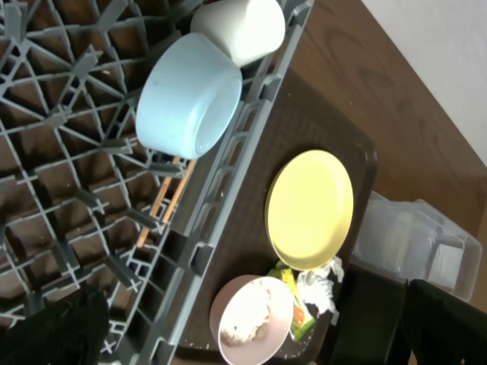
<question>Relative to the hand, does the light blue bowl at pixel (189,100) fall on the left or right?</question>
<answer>left</answer>
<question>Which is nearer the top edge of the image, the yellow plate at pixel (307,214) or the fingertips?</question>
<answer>the yellow plate at pixel (307,214)</answer>
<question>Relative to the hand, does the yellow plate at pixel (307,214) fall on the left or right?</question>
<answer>right</answer>
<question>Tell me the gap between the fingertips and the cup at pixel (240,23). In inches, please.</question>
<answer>11.3in</answer>
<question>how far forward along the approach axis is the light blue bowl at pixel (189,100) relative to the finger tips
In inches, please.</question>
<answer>7.7in</answer>
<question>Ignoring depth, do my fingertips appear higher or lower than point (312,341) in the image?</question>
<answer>higher</answer>
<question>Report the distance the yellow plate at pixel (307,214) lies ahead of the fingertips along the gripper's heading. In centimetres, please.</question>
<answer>37.3cm</answer>
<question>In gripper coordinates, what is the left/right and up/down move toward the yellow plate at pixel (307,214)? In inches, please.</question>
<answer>right 3.5in, down 7.8in</answer>
